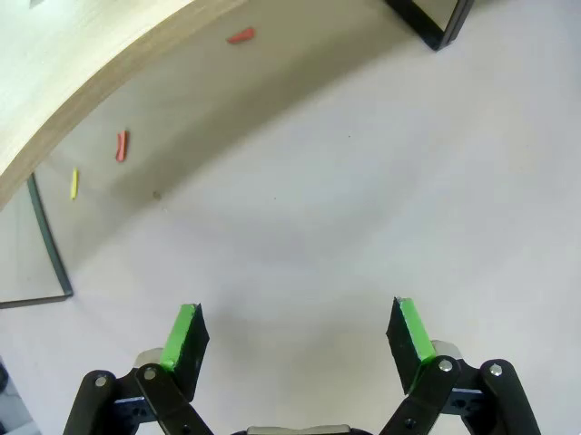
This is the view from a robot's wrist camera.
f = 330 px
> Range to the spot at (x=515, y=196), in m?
0.218 metres or so.
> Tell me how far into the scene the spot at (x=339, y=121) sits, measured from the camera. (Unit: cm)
23.9 centimetres.
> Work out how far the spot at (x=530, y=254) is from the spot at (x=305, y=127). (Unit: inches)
I'd say 8.1 inches.
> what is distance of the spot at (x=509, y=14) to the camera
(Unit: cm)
22.6 centimetres or so.
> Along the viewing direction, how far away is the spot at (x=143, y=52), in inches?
Roughly 3.9 inches from the viewpoint.
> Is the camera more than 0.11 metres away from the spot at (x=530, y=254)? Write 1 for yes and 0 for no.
1
